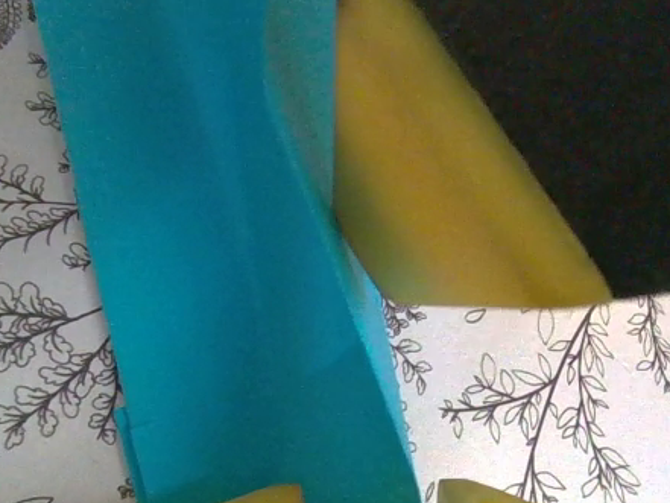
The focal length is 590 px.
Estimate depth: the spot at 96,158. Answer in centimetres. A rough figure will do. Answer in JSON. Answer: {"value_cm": 11}
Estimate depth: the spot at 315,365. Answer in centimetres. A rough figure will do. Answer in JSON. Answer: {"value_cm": 10}
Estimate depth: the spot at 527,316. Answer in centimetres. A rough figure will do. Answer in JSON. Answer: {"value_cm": 13}
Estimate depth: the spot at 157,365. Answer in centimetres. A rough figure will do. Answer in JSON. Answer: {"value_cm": 10}
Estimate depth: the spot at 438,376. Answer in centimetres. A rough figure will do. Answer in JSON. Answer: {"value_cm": 11}
